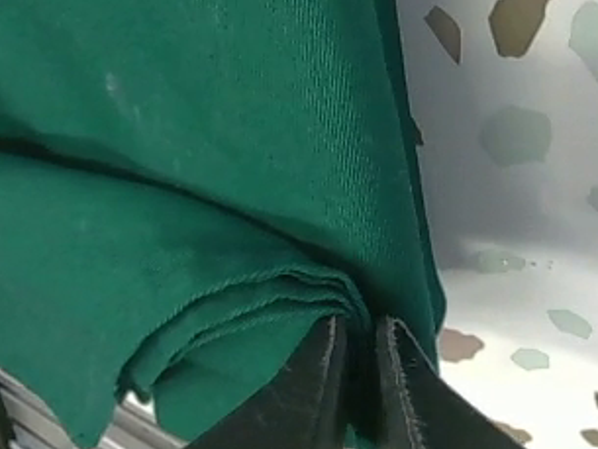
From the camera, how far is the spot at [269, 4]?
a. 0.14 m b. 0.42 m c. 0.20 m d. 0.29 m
a
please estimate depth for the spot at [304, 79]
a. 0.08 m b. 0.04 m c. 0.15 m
c
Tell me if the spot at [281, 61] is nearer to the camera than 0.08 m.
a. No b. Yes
a
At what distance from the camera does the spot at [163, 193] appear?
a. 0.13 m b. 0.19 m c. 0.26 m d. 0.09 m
b
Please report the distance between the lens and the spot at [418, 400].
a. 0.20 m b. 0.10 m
b
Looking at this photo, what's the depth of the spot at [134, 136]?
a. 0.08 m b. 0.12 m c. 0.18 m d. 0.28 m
c
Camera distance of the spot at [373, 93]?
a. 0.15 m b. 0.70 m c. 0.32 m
a
